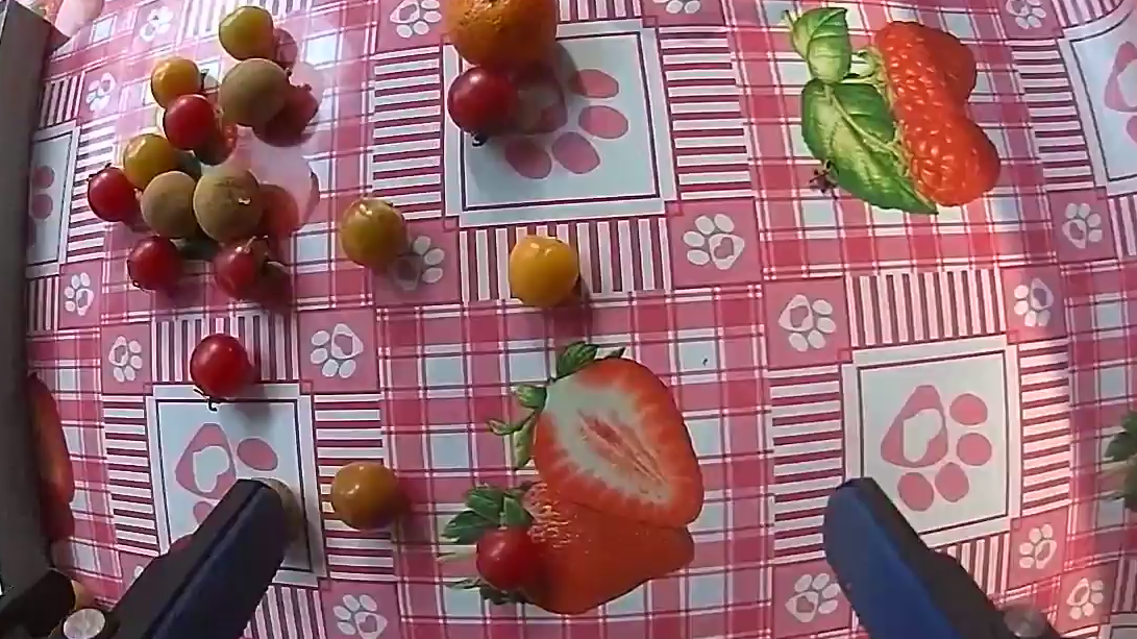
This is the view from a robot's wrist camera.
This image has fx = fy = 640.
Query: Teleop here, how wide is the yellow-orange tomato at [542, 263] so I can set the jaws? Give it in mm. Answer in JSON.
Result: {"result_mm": 21}
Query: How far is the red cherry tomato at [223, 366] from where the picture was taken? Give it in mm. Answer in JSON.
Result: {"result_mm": 194}
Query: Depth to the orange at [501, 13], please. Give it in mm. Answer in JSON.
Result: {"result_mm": 183}
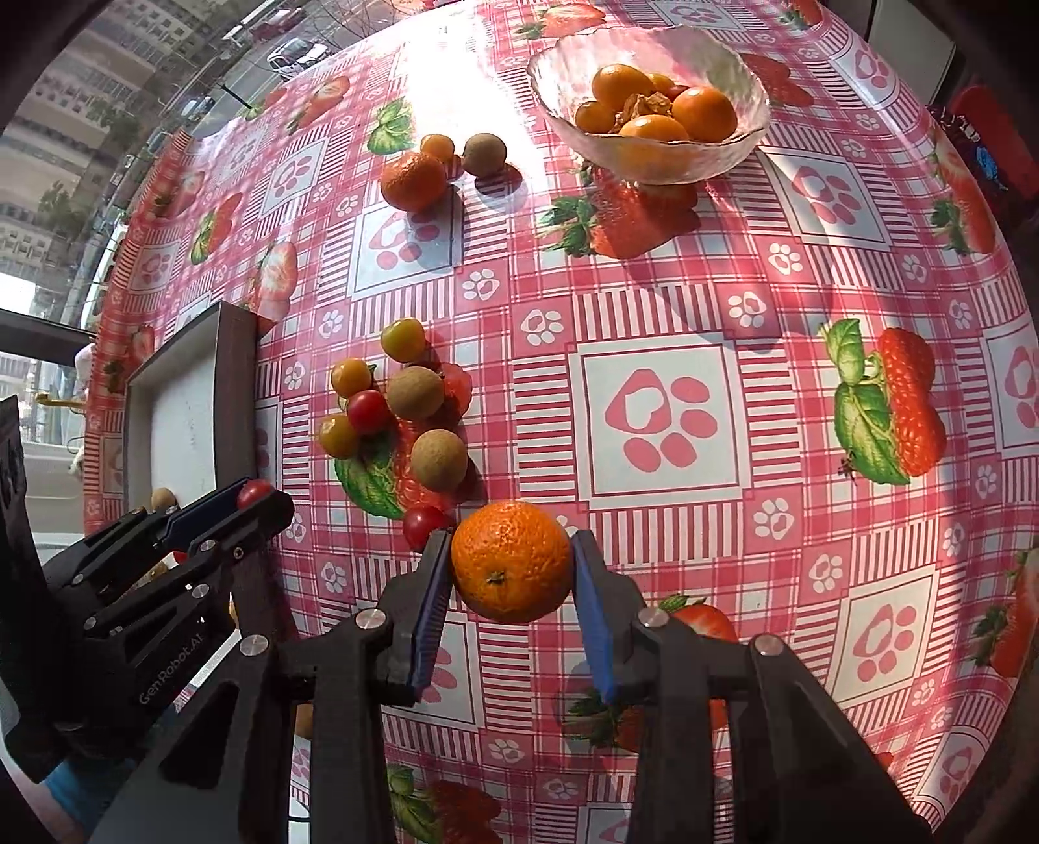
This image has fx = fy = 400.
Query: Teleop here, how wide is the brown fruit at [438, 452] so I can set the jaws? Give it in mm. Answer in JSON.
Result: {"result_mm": 25}
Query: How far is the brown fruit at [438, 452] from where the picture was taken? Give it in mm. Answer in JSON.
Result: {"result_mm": 163}
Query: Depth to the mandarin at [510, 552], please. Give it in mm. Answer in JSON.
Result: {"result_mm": 100}
